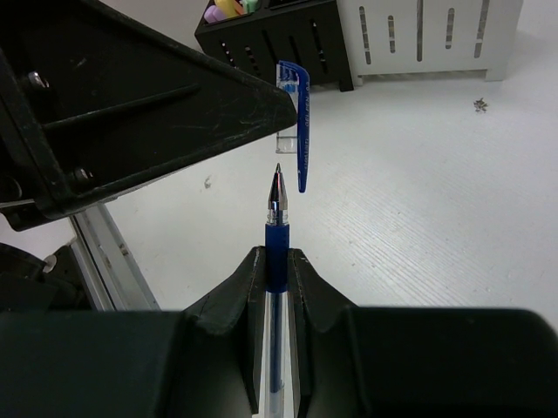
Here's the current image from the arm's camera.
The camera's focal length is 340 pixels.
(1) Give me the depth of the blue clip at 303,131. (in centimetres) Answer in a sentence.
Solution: The blue clip at 303,131 is at a depth of 12.9 centimeters.
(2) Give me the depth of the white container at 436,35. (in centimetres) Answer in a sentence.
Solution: The white container at 436,35 is at a depth of 38.2 centimeters.
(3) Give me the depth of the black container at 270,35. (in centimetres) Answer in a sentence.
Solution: The black container at 270,35 is at a depth of 42.5 centimeters.
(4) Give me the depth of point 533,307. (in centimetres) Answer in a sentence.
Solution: Point 533,307 is at a depth of 28.2 centimeters.
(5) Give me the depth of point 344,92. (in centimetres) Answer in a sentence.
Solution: Point 344,92 is at a depth of 48.5 centimeters.
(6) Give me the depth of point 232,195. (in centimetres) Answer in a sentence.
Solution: Point 232,195 is at a depth of 45.4 centimeters.
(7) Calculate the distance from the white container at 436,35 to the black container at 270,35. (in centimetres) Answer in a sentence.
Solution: In the real scene, the white container at 436,35 and the black container at 270,35 are separated by 19.3 centimeters, point to point.
